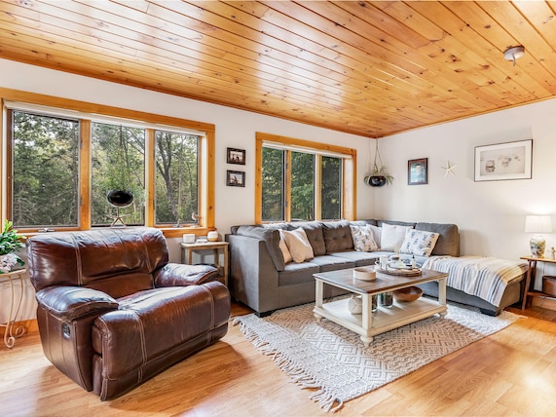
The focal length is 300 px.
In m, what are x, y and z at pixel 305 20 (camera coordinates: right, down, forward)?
(0.19, -1.26, 2.04)

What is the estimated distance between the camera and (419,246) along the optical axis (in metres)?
3.98

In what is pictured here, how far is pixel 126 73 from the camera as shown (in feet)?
9.71

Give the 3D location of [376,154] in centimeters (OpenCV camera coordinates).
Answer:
(178, -97, 540)

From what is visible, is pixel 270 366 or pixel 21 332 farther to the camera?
pixel 21 332

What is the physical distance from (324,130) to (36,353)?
168 inches

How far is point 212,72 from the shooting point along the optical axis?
2.91 meters

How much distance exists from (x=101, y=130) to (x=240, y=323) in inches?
96.3

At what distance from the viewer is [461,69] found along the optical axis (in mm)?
2692

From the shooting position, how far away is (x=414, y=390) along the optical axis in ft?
6.07

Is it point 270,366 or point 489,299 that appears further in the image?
point 489,299

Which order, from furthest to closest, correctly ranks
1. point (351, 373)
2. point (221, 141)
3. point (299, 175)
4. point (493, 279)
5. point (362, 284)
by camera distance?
point (299, 175)
point (221, 141)
point (493, 279)
point (362, 284)
point (351, 373)

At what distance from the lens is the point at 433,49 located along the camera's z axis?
7.70ft

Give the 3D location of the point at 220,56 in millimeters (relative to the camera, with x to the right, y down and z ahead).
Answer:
(-480, -1283, 2568)

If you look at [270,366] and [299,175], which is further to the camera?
[299,175]

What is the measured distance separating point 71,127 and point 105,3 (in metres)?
1.58

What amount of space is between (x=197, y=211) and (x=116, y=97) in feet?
4.90

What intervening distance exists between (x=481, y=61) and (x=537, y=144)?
1698 mm

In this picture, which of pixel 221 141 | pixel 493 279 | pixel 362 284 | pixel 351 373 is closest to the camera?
pixel 351 373

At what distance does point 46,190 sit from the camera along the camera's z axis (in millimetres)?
2955

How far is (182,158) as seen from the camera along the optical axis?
3.70 m

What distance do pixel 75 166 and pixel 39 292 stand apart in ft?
4.77

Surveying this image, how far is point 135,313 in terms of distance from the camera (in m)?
1.88
